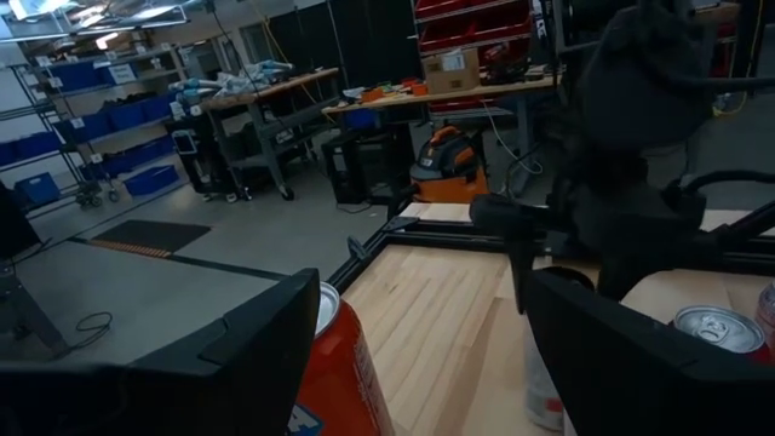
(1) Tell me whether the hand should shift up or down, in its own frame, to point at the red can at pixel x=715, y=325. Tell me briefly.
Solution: The gripper should go down.
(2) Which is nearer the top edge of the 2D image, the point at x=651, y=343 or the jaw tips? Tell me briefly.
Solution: The jaw tips are closer to the top edge than the point at x=651, y=343.
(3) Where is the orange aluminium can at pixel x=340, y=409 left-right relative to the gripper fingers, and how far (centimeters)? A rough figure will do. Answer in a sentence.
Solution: The side offset from the fingertips to the orange aluminium can at pixel x=340, y=409 works out to 3 centimeters to the left.
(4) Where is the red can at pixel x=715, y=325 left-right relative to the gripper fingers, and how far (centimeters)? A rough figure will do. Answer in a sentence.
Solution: The side offset from the fingertips to the red can at pixel x=715, y=325 works out to 24 centimeters to the right.
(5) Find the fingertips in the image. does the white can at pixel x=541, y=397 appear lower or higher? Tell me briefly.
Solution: In the image, the white can at pixel x=541, y=397 appears lower than the fingertips.
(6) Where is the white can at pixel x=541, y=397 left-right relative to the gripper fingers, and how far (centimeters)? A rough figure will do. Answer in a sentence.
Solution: The side offset from the fingertips to the white can at pixel x=541, y=397 works out to 14 centimeters to the right.
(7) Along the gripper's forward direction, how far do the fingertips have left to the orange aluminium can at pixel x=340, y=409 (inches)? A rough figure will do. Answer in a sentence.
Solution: The axial distance from the jaws to the orange aluminium can at pixel x=340, y=409 is 2 inches.
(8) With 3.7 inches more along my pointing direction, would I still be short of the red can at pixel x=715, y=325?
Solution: Yes.
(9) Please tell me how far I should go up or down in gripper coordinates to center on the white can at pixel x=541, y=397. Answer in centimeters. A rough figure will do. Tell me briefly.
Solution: You'd move 23 centimeters down.
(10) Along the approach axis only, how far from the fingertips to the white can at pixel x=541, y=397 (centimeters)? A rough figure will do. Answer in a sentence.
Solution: Along the gripper's pointing direction, the white can at pixel x=541, y=397 lies ahead of the fingertips by 20 centimeters.
